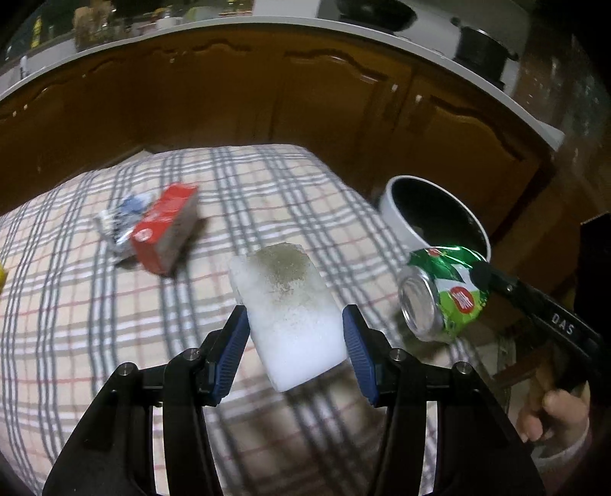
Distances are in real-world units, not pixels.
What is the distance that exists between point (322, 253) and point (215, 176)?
0.184 metres

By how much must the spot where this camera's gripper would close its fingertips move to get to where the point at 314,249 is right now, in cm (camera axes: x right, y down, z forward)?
(2.2, -3.7, 11.5)

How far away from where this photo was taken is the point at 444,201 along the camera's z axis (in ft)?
1.205

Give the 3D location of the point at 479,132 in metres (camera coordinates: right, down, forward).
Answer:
(0.502, -0.323, 0.427)

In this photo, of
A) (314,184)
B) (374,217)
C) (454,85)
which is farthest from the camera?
(454,85)

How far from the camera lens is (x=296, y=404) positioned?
0.477 feet

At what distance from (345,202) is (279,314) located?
221 millimetres

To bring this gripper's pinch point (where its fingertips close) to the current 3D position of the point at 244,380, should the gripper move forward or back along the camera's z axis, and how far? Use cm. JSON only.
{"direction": "forward", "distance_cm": 2.1}

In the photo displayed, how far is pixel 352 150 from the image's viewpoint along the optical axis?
2.197ft

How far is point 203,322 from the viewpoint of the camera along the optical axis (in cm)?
17.5

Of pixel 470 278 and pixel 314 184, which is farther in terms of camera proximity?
pixel 314 184

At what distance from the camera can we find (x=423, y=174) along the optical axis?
1.975 ft

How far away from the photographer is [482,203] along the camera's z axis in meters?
0.542

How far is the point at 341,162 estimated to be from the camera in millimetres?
717

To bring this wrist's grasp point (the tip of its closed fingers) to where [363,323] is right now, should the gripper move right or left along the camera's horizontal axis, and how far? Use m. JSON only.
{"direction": "right", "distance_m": 0.031}

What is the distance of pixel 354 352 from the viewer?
91 mm

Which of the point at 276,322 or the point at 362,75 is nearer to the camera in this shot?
the point at 276,322

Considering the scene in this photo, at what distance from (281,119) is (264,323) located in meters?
0.767

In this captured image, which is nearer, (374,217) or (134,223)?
(134,223)

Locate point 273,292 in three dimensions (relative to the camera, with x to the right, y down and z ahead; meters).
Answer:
(-0.010, 0.021, 0.119)

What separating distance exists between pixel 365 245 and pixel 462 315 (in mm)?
148

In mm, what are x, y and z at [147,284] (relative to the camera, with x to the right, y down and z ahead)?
(-134, 31, 185)

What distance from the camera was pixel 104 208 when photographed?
0.751 feet

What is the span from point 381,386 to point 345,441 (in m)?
0.115

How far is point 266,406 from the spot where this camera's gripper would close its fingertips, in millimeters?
80

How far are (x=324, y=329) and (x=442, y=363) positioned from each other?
15.6 centimetres

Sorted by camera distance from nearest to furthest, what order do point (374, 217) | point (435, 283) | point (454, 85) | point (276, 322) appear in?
point (276, 322) < point (435, 283) < point (374, 217) < point (454, 85)
